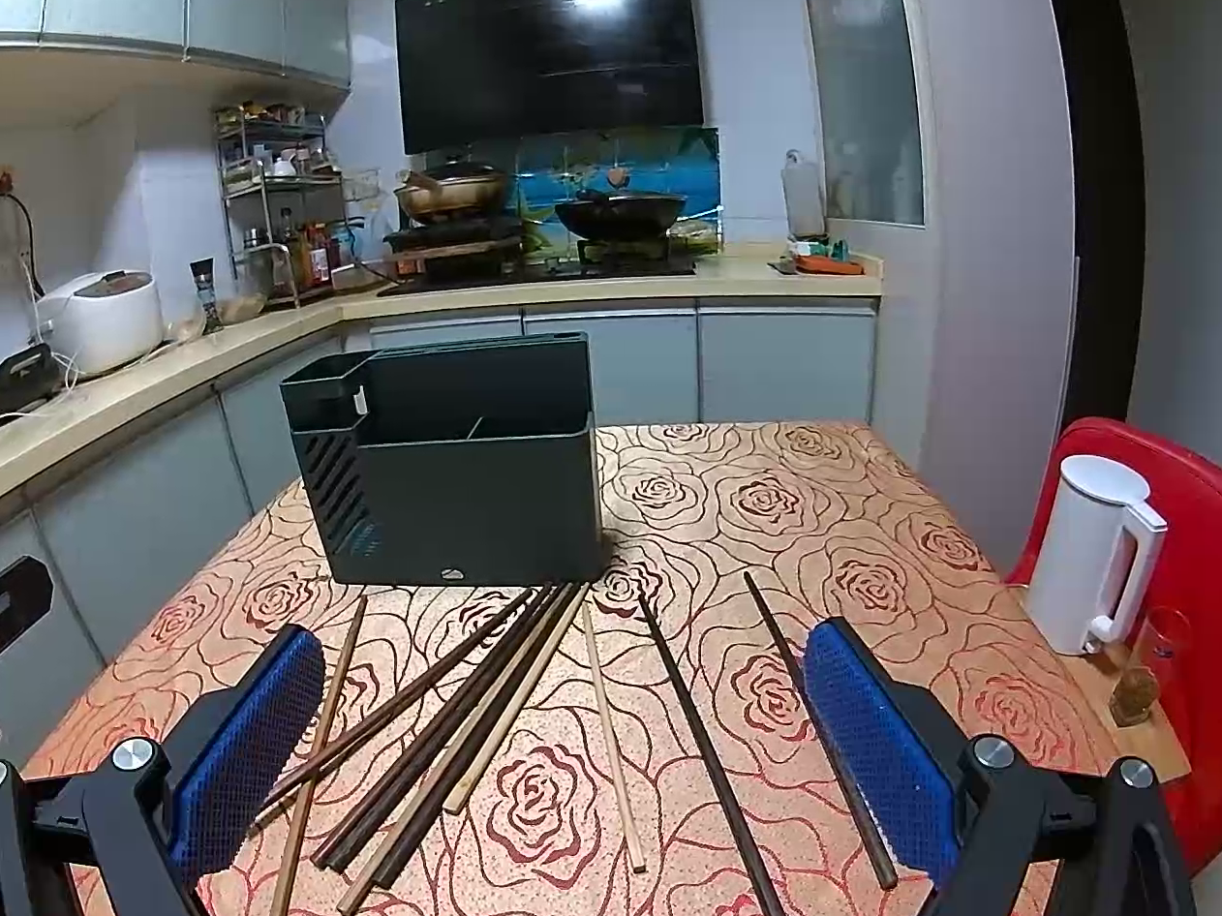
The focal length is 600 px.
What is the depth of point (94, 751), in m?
0.26
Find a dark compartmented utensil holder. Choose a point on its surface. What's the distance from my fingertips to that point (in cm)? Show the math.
Where the fingertips would meet: at (569, 628), depth ≈ 12.9 cm
Dark compartmented utensil holder: at (448, 464), depth ≈ 38.3 cm
Ahead = object depth − fingertip depth = 38.3 − 12.9 = 25.4 cm
Right of the fingertips ≈ -7.6 cm
Down from the fingertips ≈ -3.6 cm
Distance = √(ahead² + right² + down²) = √(25.4² + (-7.6)² + (-3.6)²) = 26.8 cm
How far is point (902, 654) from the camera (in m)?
0.31
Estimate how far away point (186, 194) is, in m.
1.17
